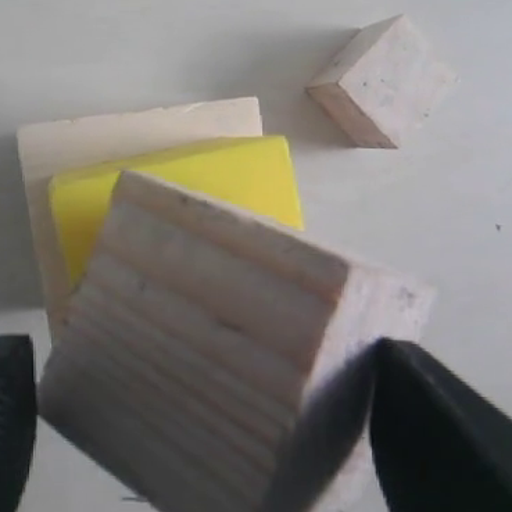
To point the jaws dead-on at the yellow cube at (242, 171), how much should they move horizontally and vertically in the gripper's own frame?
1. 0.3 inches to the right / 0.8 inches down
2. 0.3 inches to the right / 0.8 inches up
2
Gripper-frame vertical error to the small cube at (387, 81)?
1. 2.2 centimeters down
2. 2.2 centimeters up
2
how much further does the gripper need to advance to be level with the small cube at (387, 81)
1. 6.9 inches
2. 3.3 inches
1
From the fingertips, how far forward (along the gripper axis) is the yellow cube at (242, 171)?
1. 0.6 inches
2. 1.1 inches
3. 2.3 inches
3
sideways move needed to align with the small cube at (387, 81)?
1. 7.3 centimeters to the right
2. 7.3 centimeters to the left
1
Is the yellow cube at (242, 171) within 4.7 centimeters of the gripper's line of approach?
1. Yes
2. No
1
